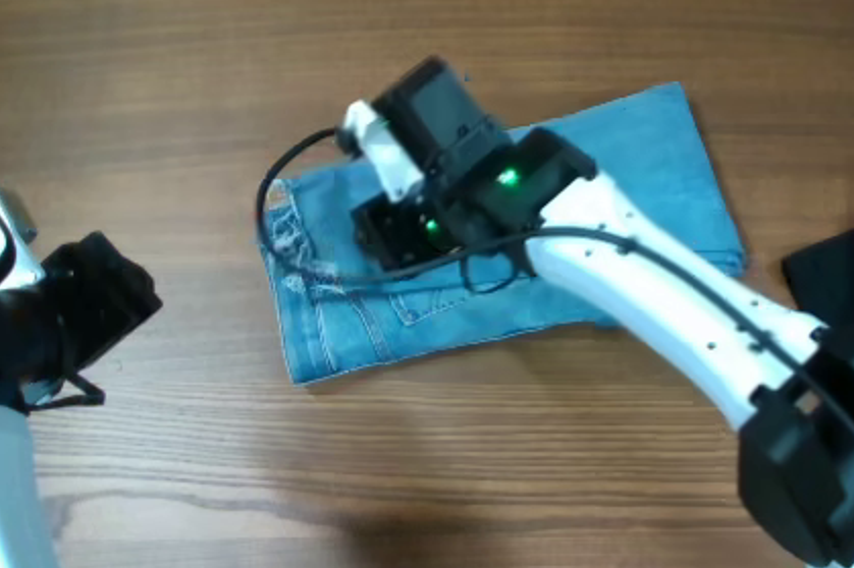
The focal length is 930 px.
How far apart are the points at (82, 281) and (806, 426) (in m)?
0.45
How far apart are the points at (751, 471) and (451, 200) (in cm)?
28.7
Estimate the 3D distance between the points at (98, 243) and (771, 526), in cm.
46.7
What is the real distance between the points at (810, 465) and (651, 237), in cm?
15.4
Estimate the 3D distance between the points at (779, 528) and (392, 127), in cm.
35.3
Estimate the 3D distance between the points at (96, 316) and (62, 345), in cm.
3.9
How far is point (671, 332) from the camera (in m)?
0.51
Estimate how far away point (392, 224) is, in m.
0.71
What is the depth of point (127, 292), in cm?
61.9
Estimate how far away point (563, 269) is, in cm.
55.4
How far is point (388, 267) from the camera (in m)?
0.73
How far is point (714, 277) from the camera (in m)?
0.51
